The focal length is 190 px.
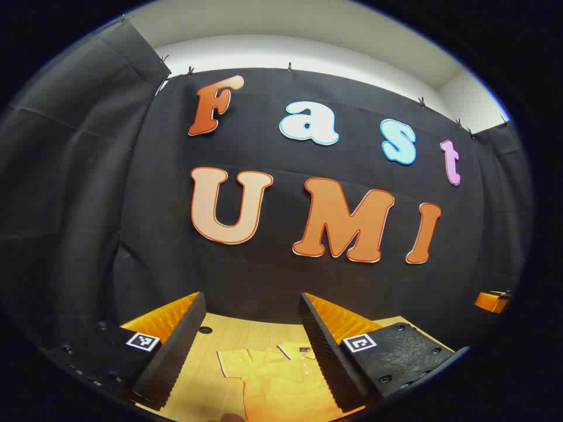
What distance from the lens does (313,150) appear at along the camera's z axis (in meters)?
0.678

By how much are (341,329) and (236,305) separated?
76.0 cm

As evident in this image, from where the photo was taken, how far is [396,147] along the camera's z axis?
62.4 cm

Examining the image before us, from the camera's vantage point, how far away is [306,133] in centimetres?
68.0

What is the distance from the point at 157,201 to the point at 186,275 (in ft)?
1.272

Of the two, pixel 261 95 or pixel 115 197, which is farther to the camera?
pixel 261 95

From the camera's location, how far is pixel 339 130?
659 mm

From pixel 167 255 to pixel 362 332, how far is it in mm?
797

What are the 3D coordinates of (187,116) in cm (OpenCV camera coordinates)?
(-41.1, -50.1, 68.2)

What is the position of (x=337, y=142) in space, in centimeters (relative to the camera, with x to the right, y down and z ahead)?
(22.5, -30.0, 66.3)

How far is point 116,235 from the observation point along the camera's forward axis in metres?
0.529

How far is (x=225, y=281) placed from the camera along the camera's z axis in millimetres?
702

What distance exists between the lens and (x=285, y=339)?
0.611 m

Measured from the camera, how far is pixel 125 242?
56.4cm

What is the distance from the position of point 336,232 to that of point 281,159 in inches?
14.66

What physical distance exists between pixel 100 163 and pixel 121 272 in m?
0.513

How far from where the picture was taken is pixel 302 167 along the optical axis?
684 mm

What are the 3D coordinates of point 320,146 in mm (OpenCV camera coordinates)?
(156, -280, 673)

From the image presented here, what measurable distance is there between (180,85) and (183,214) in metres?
0.783

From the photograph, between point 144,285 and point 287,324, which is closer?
point 144,285
